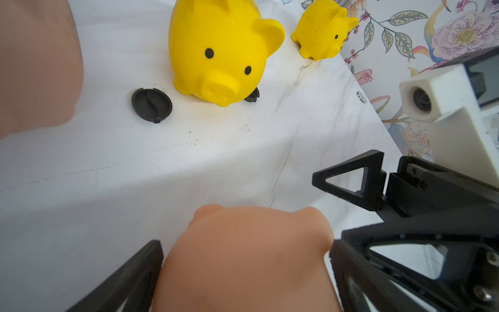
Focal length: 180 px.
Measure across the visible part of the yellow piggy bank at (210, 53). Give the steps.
True size: about 9.6 cm
Opposite edges: (169, 53), (273, 53)
Size in the image = 273 - 169 = 104 px
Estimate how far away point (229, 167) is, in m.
0.197
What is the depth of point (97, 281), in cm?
11.2
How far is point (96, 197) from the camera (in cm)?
12.8
